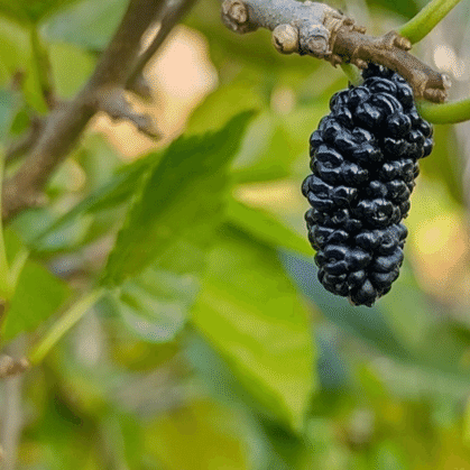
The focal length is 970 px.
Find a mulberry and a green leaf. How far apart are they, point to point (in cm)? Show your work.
Mulberry: pixel (365, 184), depth ≈ 11.8 cm
Green leaf: pixel (258, 324), depth ≈ 17.7 cm
Offset across the image ≈ 2.8 cm
Depth offset = 17.7 - 11.8 = 5.9 cm
Total distance = sqrt(offset across the image^2 + depth offset^2) = sqrt(2.8^2 + 5.9^2) = 6.5 cm
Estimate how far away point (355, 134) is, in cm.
11.6
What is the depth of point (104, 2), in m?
0.193
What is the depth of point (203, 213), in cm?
14.5
